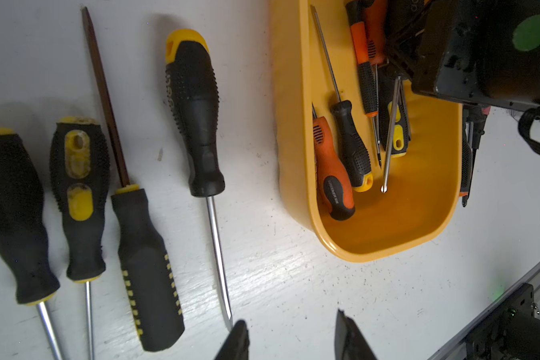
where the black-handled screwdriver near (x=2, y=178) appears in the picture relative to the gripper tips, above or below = above
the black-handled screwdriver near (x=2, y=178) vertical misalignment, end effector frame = up by 3.3 centimeters
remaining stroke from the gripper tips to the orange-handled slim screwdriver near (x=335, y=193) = 12.6 centimeters
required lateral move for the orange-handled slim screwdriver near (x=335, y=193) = right
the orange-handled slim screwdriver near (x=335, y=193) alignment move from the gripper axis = right by 3.5 centimeters, down by 2.0 centimeters
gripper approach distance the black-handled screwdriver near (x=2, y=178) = 4.6 centimeters
